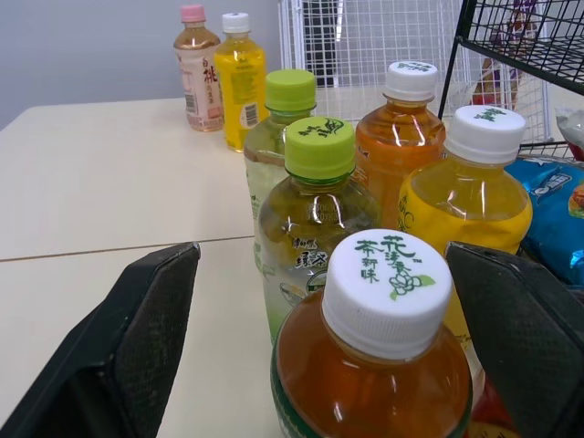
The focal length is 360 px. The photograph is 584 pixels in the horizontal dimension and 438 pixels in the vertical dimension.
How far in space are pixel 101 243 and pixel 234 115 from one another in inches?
8.34

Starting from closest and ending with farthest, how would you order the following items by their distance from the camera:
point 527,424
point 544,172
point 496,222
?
point 527,424 → point 496,222 → point 544,172

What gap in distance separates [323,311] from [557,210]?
0.20 meters

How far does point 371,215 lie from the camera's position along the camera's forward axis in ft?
0.50

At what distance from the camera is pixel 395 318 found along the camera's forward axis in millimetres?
71

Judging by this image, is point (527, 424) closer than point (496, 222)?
Yes

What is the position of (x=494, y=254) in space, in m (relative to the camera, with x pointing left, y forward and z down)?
(-0.046, 0.081, 0.008)

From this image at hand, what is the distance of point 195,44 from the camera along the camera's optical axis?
0.46 m

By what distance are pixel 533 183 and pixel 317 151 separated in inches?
7.22

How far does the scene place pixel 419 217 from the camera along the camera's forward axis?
6.09 inches

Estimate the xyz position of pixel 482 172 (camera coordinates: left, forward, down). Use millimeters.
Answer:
(-74, 139, -19)

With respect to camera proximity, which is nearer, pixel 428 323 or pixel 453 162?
pixel 428 323

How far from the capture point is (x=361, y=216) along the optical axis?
0.491 ft

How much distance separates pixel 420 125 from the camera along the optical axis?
0.20m

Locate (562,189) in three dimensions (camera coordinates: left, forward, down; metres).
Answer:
(-0.165, 0.217, -0.019)

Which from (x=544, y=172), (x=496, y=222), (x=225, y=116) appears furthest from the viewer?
(x=225, y=116)

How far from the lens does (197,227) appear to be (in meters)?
0.35

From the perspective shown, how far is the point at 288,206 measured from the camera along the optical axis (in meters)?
0.15

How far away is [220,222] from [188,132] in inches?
8.76

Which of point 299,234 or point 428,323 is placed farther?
point 299,234

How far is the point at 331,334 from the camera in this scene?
3.33 inches

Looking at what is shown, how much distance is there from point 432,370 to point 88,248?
1.067 ft

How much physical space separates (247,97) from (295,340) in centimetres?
37.7
